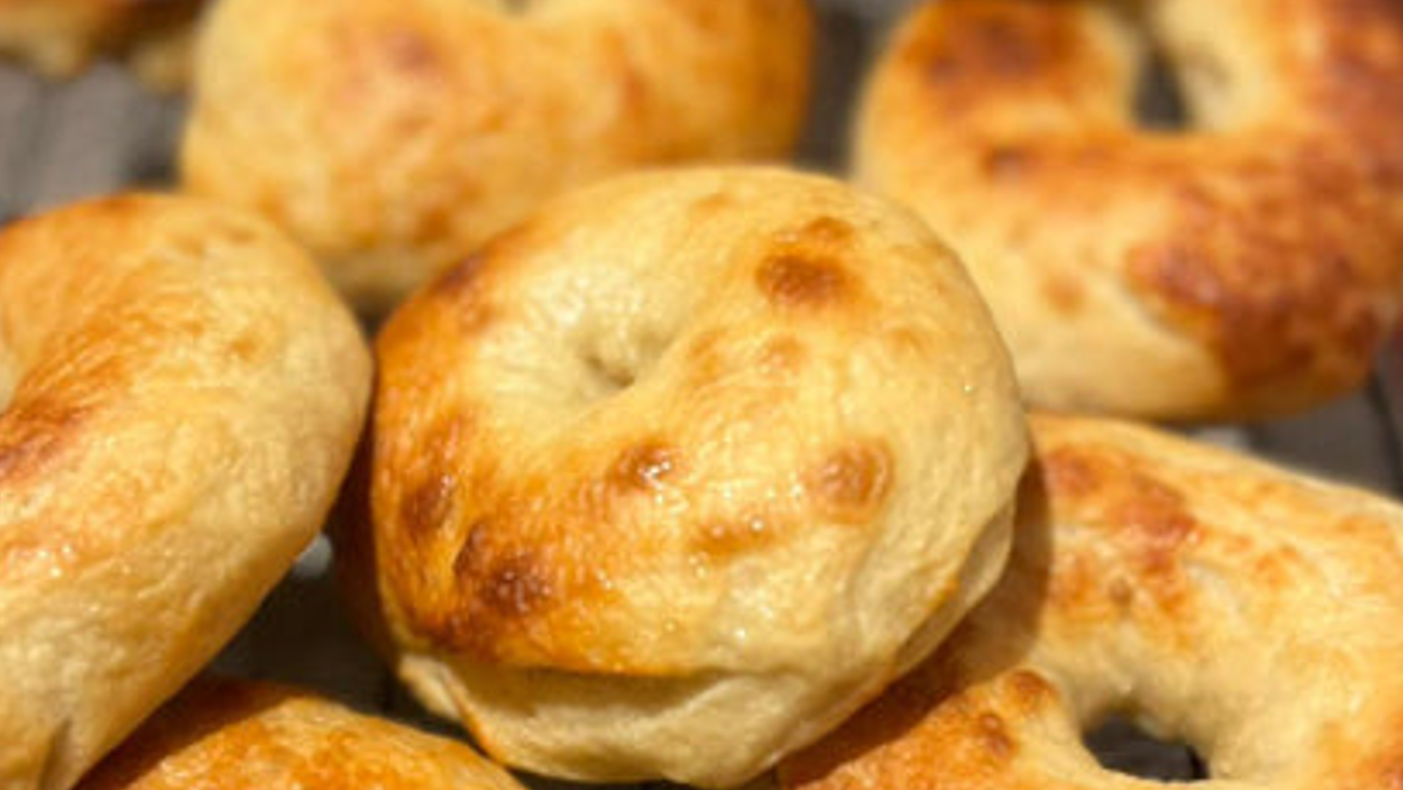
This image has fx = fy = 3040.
The camera is separated from the bagel at pixel 677,470 by 38 cm.
Seen from the camera, of the spot at 1173,184 and the spot at 877,260 the further one is the spot at 1173,184.
The camera sees the spot at 1353,346 at a depth of 48 cm.
The estimated distance from the bagel at pixel 677,470 to the spot at 1173,184 is 13 cm.
By my estimate, the spot at 832,450 is 37 cm from the camera.
